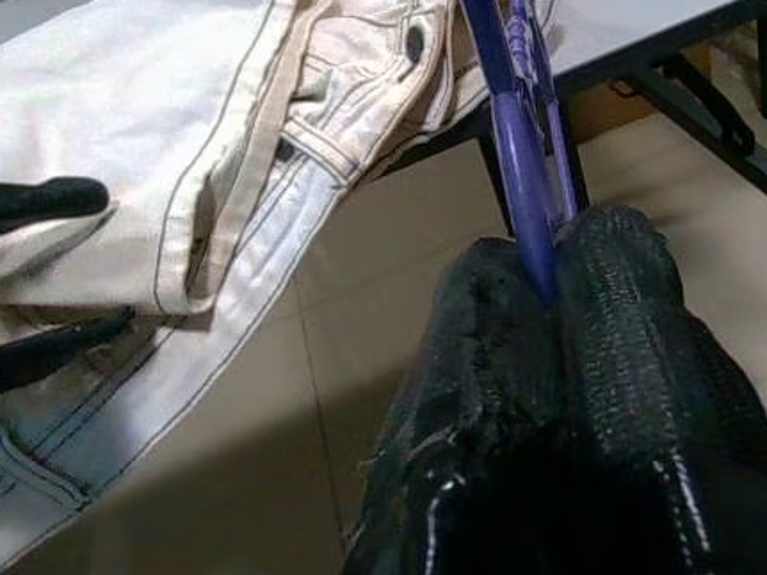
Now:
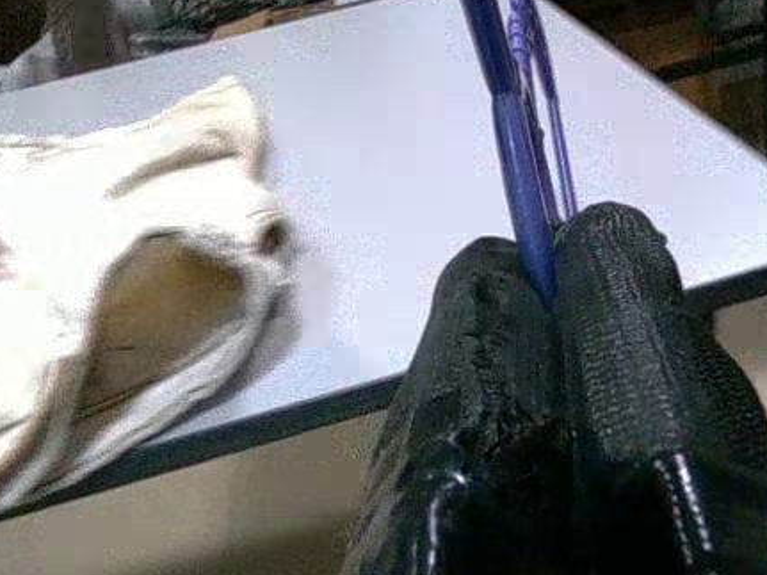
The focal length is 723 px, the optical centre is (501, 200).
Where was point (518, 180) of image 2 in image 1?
moved
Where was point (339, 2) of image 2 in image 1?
out of view
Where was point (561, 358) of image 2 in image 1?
on the gripper
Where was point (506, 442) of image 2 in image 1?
on the gripper
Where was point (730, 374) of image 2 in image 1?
on the gripper
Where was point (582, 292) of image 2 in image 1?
on the gripper
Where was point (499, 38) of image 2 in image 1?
on the gripper
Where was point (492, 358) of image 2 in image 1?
on the gripper
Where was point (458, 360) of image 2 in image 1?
on the gripper
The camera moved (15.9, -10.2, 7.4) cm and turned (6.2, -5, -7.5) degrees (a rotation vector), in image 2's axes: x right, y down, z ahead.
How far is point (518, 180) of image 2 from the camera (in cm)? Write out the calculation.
Same point in image 1: it moved, so can't triangulate
Depth by eye: about 9.4 cm
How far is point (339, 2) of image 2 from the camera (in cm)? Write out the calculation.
Same point in image 1: out of view, so can't triangulate
Depth by eye: about 91.2 cm
